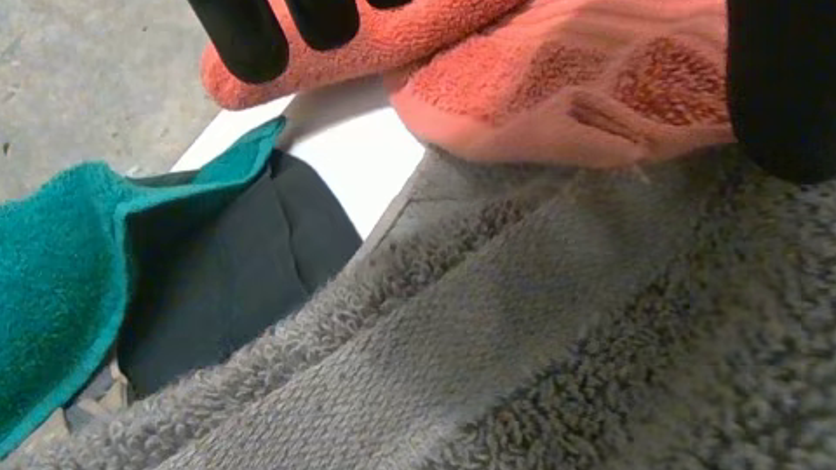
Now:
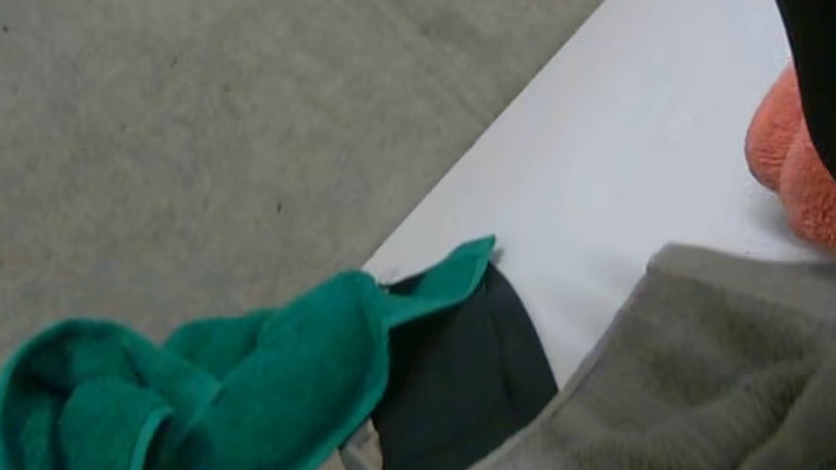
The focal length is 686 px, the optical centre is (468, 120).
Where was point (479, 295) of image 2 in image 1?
[264, 178]
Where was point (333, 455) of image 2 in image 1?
[54, 416]
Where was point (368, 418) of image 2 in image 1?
[110, 358]
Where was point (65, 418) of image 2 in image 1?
out of view
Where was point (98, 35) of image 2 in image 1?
out of view
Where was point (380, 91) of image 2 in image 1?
out of view
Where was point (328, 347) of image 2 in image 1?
[38, 262]
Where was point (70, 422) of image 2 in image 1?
out of view
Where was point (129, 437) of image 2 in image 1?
out of view
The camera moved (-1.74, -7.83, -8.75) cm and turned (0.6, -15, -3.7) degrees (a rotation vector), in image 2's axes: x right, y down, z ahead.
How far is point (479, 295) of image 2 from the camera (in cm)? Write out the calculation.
In image 1: (264, 178)
Lens distortion: small
With the camera's turn undone = (264, 178) rotated by (-0.6, 15, 3.7) degrees = (446, 176)
Disparity in y = 176 − 295 = -119 px
Pixels from centre = 176 − 120 = 56 px
Depth = (focal length × move down − pixels from centre × move ahead) ÷ disparity = (686 × (-7.83) − 56 × (-8.75)) ÷ (-119) = (-5371.38 − (-490)) ÷ (-119) = -4881.38 ÷ (-119) = 41.0 cm
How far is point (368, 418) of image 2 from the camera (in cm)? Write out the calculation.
In image 1: (110, 358)
Lens distortion: small
With the camera's turn undone = (110, 358) rotated by (-0.6, 15, 3.7) degrees = (301, 327)
Disparity in y = 327 − 418 = -91 px
Pixels from centre = 327 − 120 = 207 px
Depth = (focal length × move down − pixels from centre × move ahead) ÷ disparity = (686 × (-7.83) − 207 × (-8.75)) ÷ (-91) = (-5371.38 − (-1811.25)) ÷ (-91) = -3560.13 ÷ (-91) = 39.1 cm
